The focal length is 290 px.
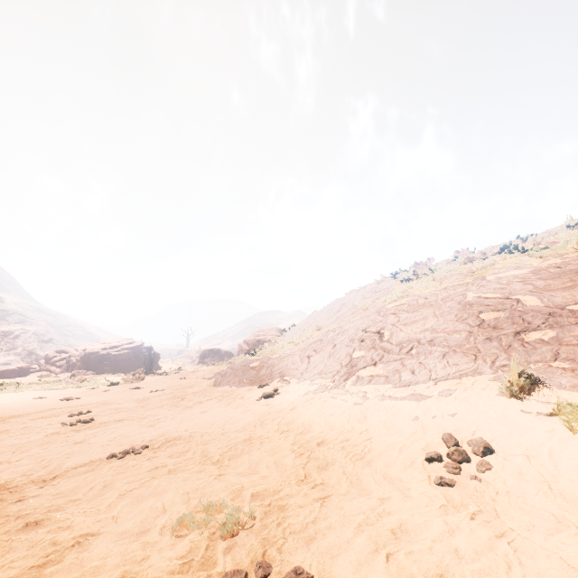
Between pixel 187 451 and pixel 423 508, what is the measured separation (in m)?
3.51

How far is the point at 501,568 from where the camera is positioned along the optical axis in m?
1.75

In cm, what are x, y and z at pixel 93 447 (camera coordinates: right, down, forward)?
(-326, 265, 482)

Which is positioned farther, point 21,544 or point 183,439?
point 183,439

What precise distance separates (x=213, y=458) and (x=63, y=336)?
293 ft

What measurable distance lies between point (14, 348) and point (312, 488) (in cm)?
8022

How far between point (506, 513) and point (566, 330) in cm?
406

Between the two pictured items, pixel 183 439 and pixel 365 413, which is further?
pixel 183 439

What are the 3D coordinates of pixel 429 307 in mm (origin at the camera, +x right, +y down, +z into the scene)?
(3802, 501, 7824)

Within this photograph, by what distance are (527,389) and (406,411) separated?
1638mm

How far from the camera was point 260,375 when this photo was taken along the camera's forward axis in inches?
439

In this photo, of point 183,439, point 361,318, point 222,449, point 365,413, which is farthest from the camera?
point 361,318

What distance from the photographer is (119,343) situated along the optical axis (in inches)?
1667

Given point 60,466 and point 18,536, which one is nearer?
point 18,536

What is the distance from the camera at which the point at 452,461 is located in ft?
9.89

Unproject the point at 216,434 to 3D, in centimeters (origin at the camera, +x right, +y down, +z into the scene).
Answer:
(-133, 267, 529)

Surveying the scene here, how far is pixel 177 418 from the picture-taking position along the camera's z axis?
23.0ft

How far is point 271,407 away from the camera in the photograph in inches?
259

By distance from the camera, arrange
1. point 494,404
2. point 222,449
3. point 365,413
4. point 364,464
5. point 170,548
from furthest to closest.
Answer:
point 365,413, point 222,449, point 494,404, point 364,464, point 170,548

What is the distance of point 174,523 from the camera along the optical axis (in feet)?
7.89

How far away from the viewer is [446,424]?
148 inches

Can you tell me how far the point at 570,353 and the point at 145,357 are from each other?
3306 cm

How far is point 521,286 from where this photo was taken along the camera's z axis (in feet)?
22.0
